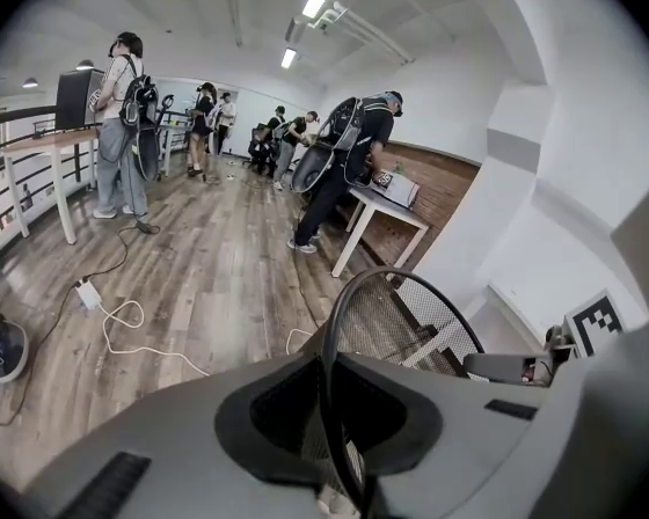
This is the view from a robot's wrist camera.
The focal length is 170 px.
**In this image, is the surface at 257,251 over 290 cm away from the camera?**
No

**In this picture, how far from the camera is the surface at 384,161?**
224 cm, roughly.

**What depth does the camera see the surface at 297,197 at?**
Approximately 331 cm.

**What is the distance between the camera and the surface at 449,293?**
I'd estimate 118 cm.

